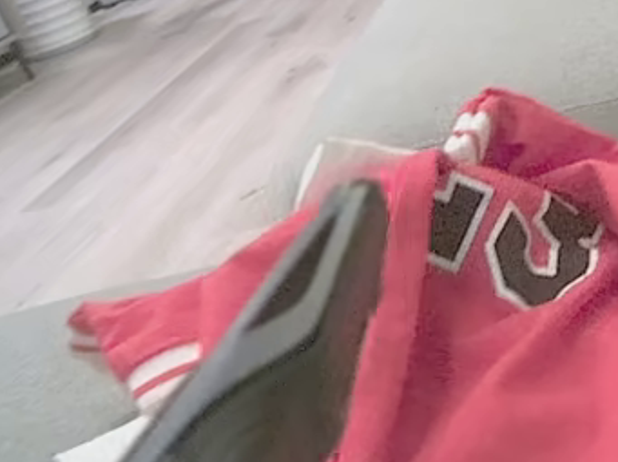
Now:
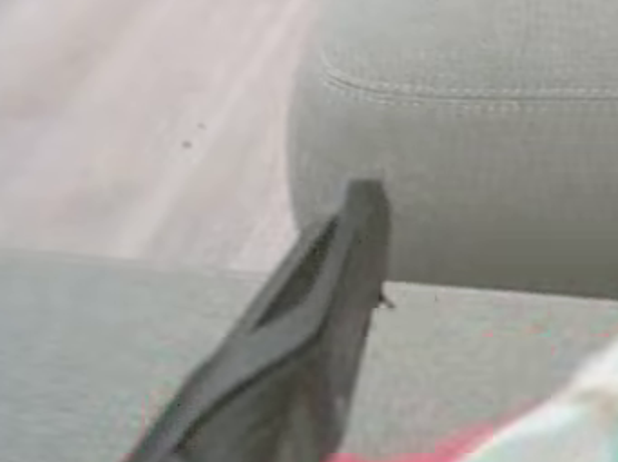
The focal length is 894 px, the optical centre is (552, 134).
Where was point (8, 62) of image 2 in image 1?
hidden
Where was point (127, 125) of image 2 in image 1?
hidden
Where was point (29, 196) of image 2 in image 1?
hidden
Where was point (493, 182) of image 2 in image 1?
hidden
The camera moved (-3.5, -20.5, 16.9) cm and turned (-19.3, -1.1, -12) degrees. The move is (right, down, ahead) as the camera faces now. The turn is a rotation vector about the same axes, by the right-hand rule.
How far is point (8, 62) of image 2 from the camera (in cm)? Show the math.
In image 1: hidden, so can't triangulate
Estimated depth ~ 110.8 cm
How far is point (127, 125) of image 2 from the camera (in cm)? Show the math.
In image 1: hidden, so can't triangulate
Estimated depth ~ 99.1 cm
